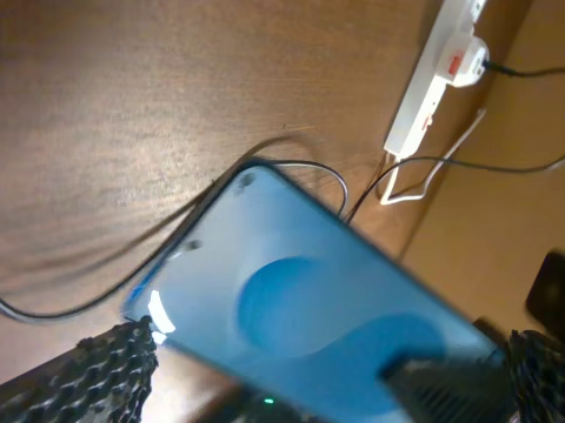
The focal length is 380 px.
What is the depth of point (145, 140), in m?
0.199
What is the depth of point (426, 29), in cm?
39.5
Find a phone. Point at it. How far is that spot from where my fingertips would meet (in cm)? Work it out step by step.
Where the fingertips would meet: pixel (333, 347), depth ≈ 9.5 cm
Phone: pixel (274, 297), depth ≈ 14.1 cm
Ahead = object depth - fingertip depth = 14.1 - 9.5 = 4.6 cm
Right of the fingertips ≈ -2.2 cm
Down from the fingertips ≈ -0.2 cm
Distance = √(ahead² + right² + down²) = √(4.6² + (-2.2)² + (-0.2)²) = 5.1 cm
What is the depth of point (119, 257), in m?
0.225
